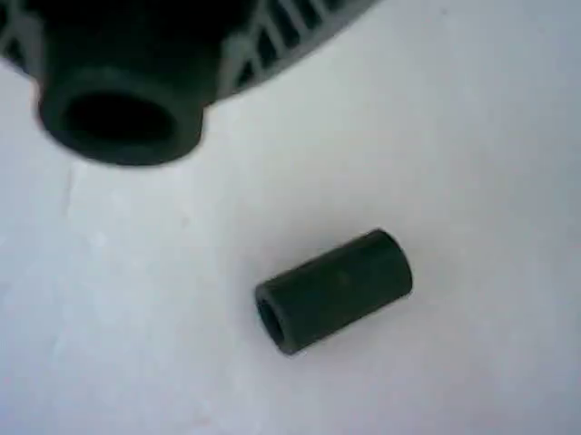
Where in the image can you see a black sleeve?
[119, 112]

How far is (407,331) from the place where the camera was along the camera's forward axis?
9.05 inches

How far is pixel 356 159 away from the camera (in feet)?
0.74

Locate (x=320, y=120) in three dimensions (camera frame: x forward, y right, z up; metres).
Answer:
(0.226, 0.019, 0.050)

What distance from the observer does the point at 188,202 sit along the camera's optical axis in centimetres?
24.4

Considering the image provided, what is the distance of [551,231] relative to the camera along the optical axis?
21.2cm

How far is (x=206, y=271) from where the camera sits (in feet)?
0.81

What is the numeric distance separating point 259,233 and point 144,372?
11.7 cm

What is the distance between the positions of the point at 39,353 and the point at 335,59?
26.3cm

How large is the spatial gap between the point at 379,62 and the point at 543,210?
0.373ft

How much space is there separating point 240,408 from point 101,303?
4.27 inches

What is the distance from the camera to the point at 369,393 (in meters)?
0.24

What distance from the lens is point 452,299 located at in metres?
0.22

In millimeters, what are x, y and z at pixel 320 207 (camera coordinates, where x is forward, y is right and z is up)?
(231, 20, 2)

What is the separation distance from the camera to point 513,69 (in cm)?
20.8
